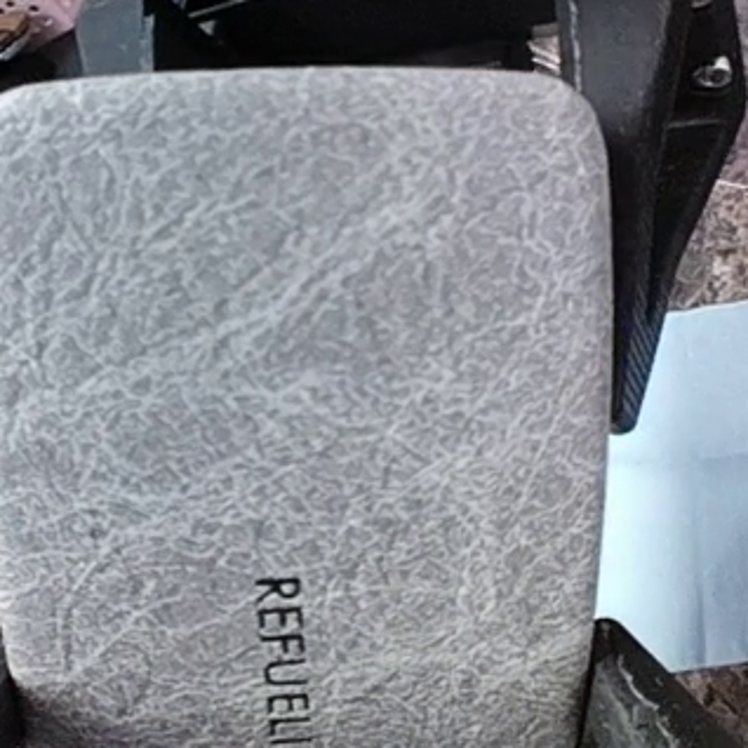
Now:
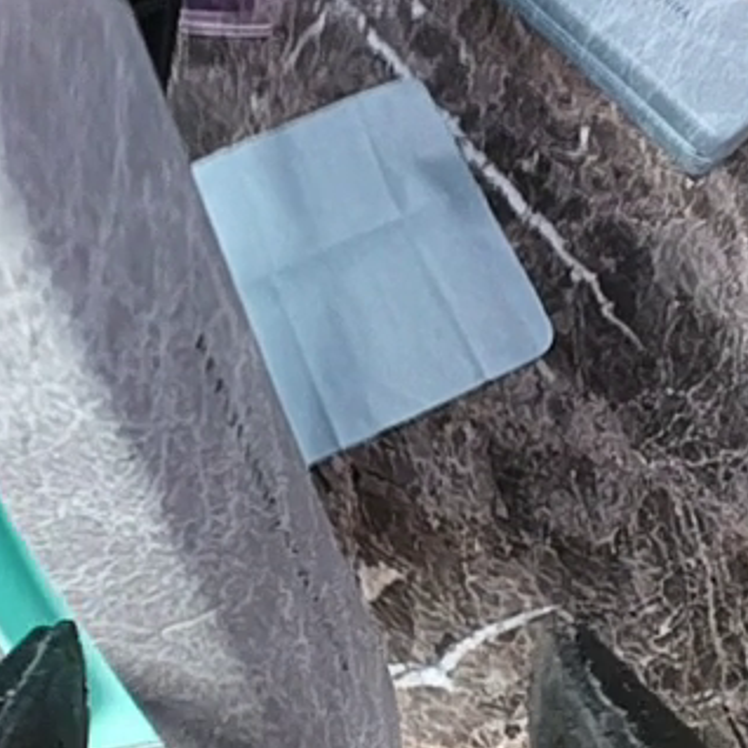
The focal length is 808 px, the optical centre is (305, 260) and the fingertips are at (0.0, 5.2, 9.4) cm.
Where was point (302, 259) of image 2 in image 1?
[728, 455]
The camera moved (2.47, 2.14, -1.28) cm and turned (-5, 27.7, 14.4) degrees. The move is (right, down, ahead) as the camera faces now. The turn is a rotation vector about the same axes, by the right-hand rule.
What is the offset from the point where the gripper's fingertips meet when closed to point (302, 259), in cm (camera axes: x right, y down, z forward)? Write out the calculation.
In image 1: (728, 455)
Lens distortion: too large to triangulate
Depth by eye ≈ 31.1 cm
Right of the camera = (x - centre x) * depth / focal length = (302 - 305) * 31.1 / 808 = -0.1 cm
Down from the camera = (y - centre y) * depth / focal length = (259 - 260) * 31.1 / 808 = 0.0 cm
From the fingertips = (right, down, depth) - fingertips = (-0.1, 0.0, 31.1) - (0.0, 5.2, 9.4) = (-0.1, -5.2, 21.7) cm
If I closed now, would that point be between the fingertips? no
